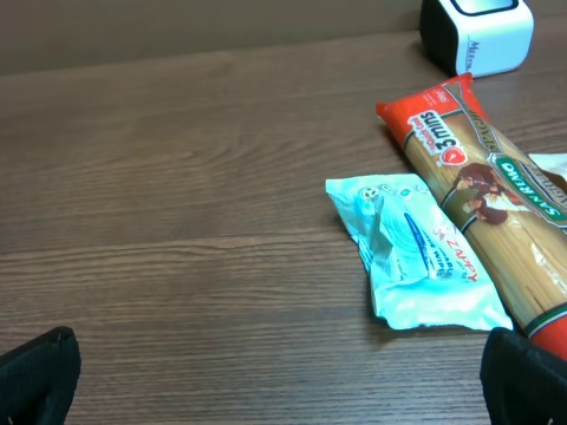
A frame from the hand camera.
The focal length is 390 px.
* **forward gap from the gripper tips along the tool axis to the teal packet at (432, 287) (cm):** 12.0
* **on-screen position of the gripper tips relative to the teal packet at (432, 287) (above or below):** below
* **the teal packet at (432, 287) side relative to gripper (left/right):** right
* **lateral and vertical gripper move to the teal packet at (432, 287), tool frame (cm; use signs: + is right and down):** [9.8, 7.2]
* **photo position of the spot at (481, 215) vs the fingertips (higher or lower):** higher
